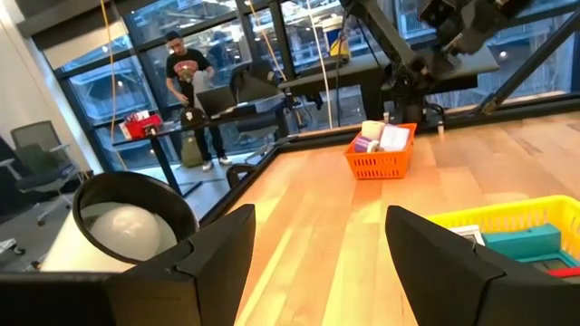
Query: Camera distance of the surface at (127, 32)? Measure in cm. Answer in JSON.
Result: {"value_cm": 385.5}
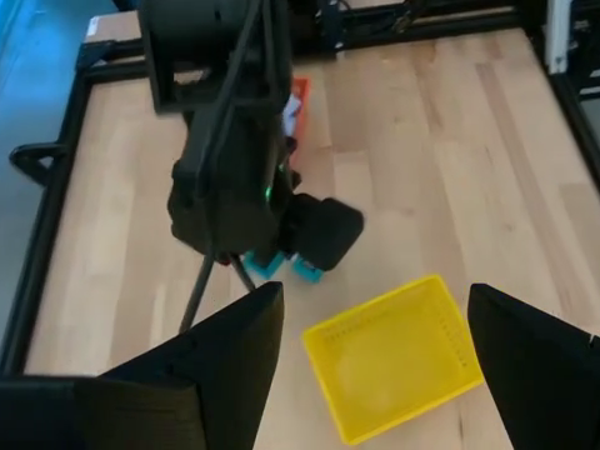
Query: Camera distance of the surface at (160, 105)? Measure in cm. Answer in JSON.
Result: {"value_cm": 24.5}
